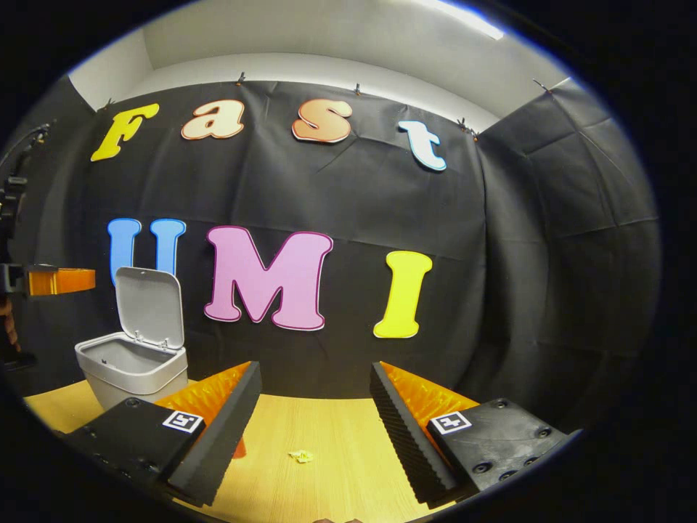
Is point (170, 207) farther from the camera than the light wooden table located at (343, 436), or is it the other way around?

Point (170, 207), by depth.

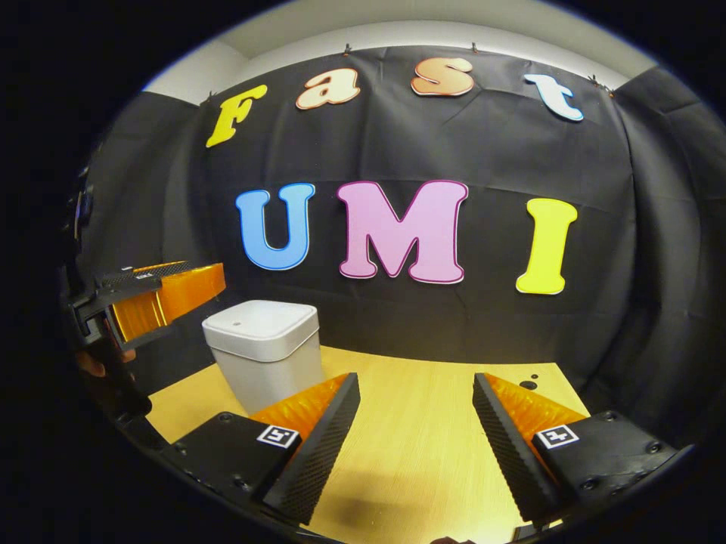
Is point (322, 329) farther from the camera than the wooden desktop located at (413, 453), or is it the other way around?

Point (322, 329), by depth.

